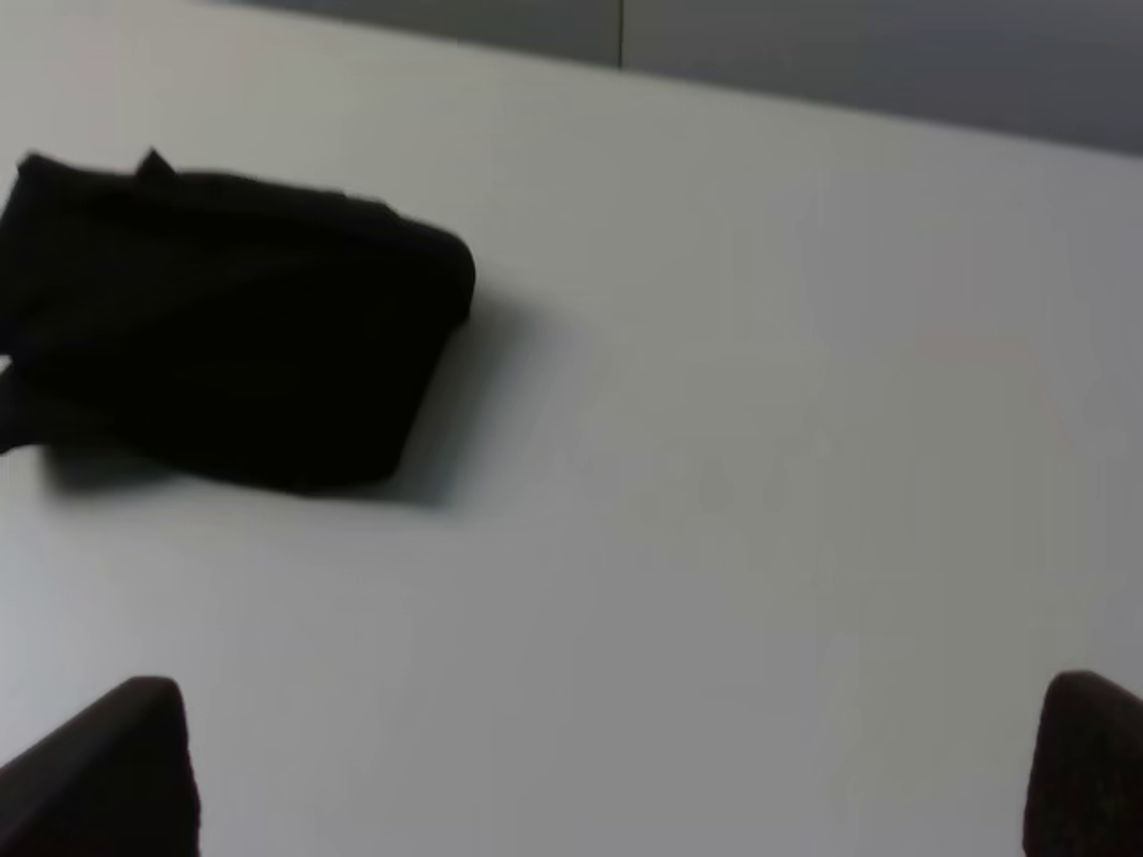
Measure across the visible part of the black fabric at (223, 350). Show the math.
Physical span ~ 13.4 cm
Edge pixels: (207, 473), (247, 179)
Span in pixels = sqrt((247 - 207)**2 + (473 - 179)**2) = 297 px
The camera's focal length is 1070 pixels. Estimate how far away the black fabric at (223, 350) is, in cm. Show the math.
Distance from the camera = focal length * physical span / span in pixels = 1070 * 13.4 / 297 = 48.3 cm
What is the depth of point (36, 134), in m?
0.612
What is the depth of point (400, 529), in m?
0.437
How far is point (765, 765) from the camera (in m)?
0.371
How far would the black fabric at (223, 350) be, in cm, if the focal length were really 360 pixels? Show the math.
Distance from the camera = focal length * physical span / span in pixels = 360 * 13.4 / 297 = 16.2 cm
